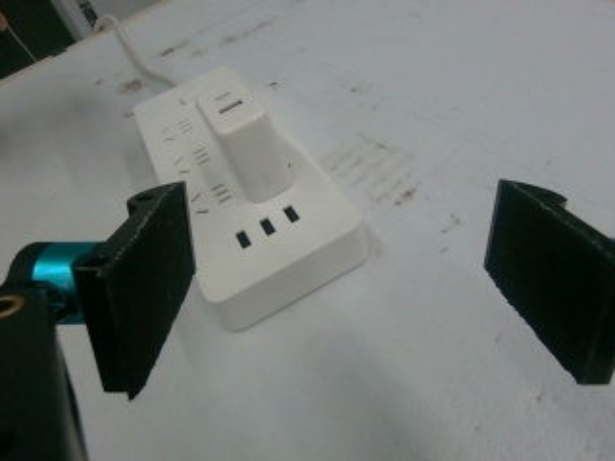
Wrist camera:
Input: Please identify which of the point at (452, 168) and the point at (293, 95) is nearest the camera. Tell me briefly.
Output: Closer: the point at (452, 168)
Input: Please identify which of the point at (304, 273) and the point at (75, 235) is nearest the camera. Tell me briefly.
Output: Closer: the point at (304, 273)
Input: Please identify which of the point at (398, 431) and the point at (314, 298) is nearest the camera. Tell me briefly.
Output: Closer: the point at (398, 431)
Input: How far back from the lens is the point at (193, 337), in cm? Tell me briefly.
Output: I'd estimate 21.7cm.
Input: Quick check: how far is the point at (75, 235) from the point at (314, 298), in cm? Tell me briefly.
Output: Around 18.3cm.
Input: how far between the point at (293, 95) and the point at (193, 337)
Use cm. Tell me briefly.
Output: I'd say 21.6cm.
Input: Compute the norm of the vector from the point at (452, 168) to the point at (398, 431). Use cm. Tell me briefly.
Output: 15.5cm
